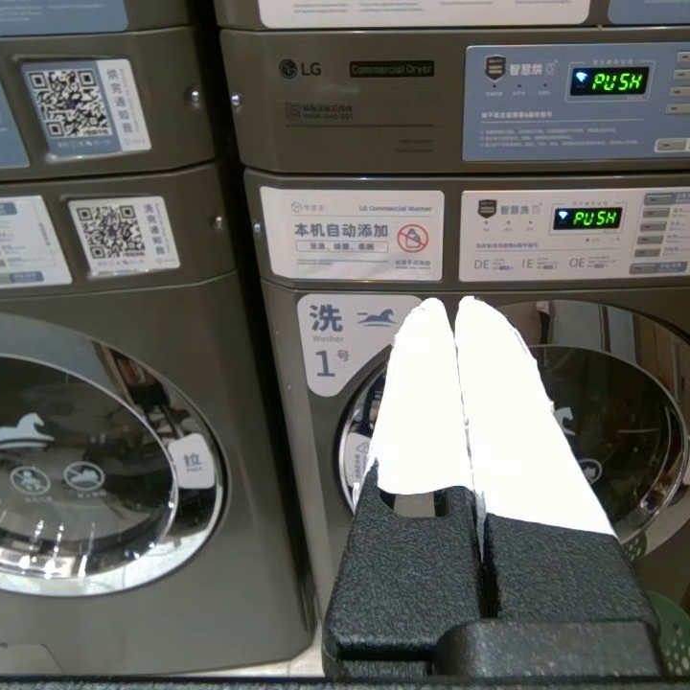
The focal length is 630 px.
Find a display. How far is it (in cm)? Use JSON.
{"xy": [596, 80], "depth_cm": 54.2}
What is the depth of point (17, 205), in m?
0.62
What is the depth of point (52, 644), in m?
1.07
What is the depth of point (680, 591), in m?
1.04
